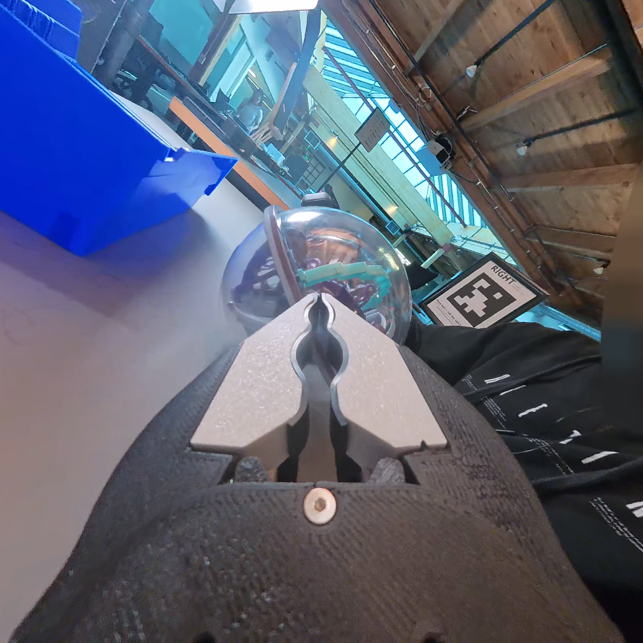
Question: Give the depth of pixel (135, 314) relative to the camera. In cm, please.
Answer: roughly 18.9 centimetres

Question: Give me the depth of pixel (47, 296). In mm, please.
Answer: roughly 153 millimetres

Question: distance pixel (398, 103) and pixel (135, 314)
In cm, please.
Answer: roughly 593.0 centimetres

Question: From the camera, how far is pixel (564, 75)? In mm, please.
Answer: roughly 2565 millimetres

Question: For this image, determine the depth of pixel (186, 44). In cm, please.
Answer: roughly 428.0 centimetres

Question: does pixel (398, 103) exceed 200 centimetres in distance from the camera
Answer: yes

